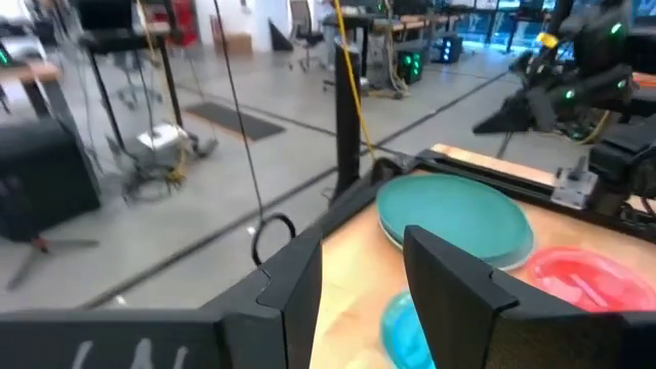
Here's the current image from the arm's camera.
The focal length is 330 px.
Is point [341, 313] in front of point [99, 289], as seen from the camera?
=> Yes.
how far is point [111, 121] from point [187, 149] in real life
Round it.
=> Approximately 0.6 metres.
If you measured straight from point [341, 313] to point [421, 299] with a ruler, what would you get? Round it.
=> Approximately 0.4 metres.
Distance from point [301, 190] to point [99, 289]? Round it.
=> Approximately 1.4 metres.
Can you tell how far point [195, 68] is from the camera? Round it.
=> Approximately 5.8 metres.
